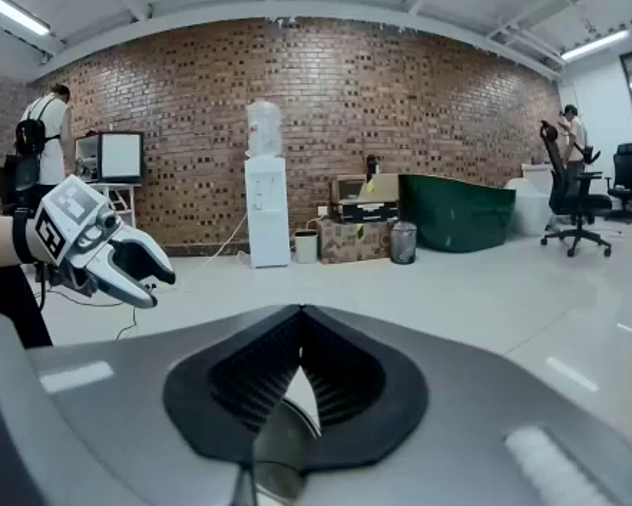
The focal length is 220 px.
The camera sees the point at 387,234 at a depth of 1.69 meters.
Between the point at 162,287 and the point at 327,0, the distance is 2.98 meters.
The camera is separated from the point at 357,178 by 1.59 meters.
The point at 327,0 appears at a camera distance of 1.25 meters.
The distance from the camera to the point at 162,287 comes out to 1.27 meters.
